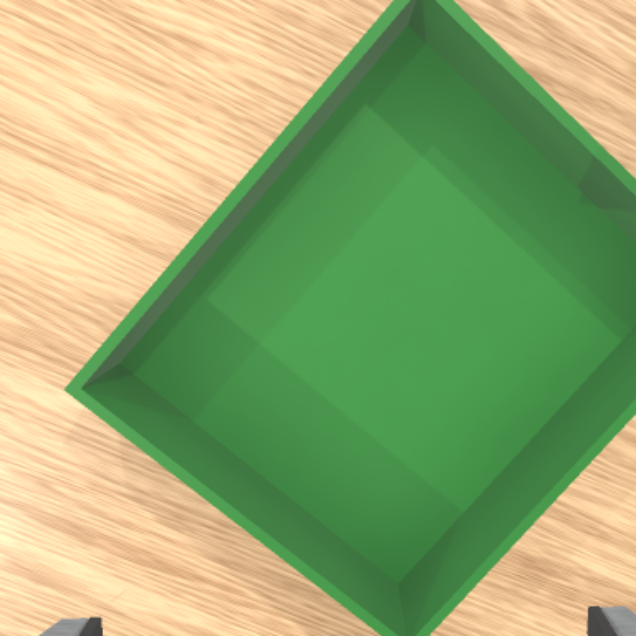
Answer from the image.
* **forward distance from the fingertips along the gripper's pointing direction to the tray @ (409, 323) (centimetres):** 13.5
* **alignment offset from the gripper's centerline to the tray (centimetres; use signs: + is left and up):** [-2.5, 3.9]
